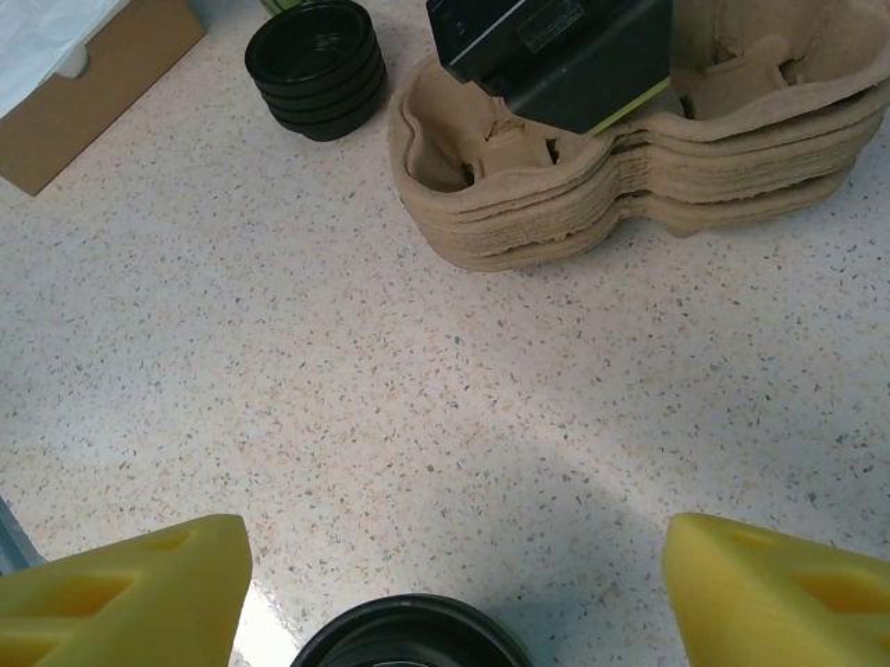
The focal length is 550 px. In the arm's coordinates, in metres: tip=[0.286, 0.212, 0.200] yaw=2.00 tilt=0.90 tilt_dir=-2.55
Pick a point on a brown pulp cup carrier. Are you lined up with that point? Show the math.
Brown pulp cup carrier: at (773, 103)
Where the gripper would land if lowered vertically: (534, 567)
Gap right in the picture ~ 0.109 m
Gap up in the picture ~ 0.158 m
Picture right, in the arm's axes = (cos(yaw), sin(yaw)) = (cos(2.00), sin(2.00)) = (-0.416, 0.909)
Picture up, in the arm's axes = (-sin(yaw), cos(yaw)) = (-0.909, -0.416)
Move = gap right * picture right + gap up * picture up = 0.109 * (-0.416, 0.909) + 0.158 * (-0.909, -0.416) = (-0.189, 0.033) m
Target = tip + move = (0.286, 0.212) + (-0.189, 0.033) = (0.097, 0.245) m
Distance to move = sqrt((-0.189)**2 + 0.033**2) = 0.192 m
Lined up (within 0.02 m)? 0.192 >= 0.02, so no
